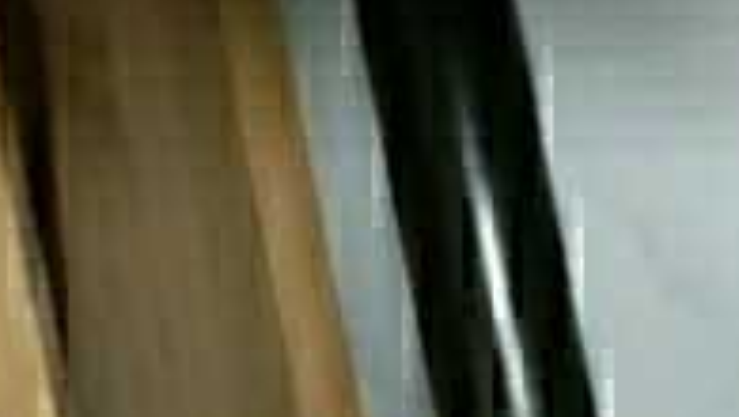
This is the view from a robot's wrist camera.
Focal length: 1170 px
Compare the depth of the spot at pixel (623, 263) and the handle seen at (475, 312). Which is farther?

The spot at pixel (623, 263)

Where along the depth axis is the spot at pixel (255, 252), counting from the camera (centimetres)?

21.3 centimetres

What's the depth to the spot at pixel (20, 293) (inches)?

4.5 inches

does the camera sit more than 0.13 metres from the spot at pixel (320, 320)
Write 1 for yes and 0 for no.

1

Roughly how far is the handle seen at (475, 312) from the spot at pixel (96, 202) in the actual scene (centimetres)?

5.0 centimetres

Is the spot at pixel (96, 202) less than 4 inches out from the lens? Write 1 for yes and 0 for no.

0

